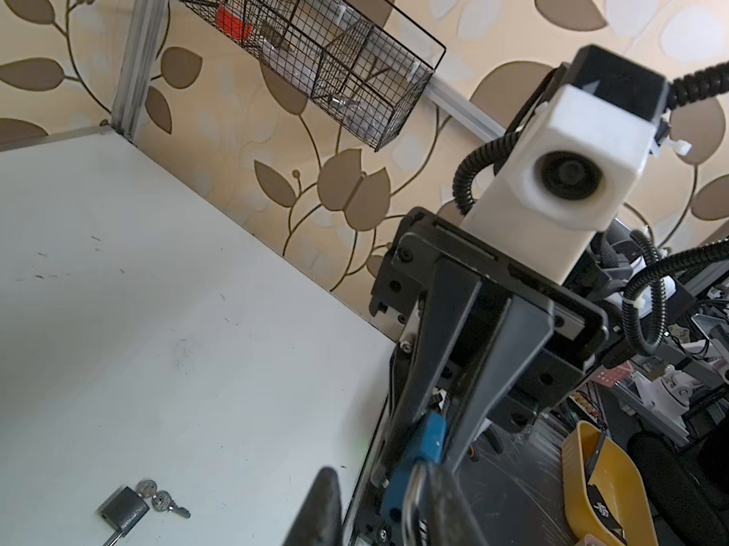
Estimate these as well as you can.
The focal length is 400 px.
The horizontal offset in the image from the tool tip to the key at (163, 503) is 23 cm left.
Seen from the gripper's frame, the fingertips reach the black padlock by moving 25 cm left, 29 cm down and 19 cm forward.
To line up on the key at (163, 503), the camera view shows the gripper should go down.
Along the gripper's pointing direction, the key at (163, 503) lies ahead of the fingertips by 21 cm.
